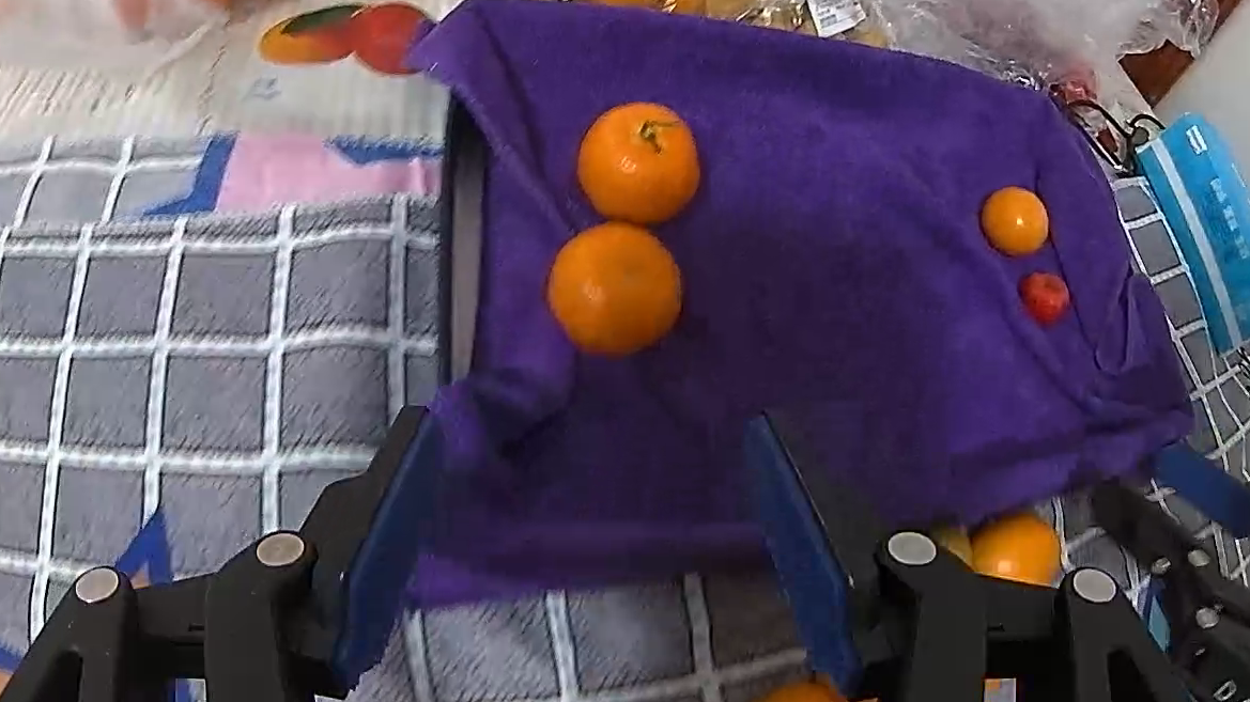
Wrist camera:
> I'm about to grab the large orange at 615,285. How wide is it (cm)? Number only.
3.9
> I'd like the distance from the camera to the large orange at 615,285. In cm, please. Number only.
19.1
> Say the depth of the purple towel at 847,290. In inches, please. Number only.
9.6
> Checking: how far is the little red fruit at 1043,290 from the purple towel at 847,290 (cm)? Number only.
10.3
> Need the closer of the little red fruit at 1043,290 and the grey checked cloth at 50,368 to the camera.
grey checked cloth
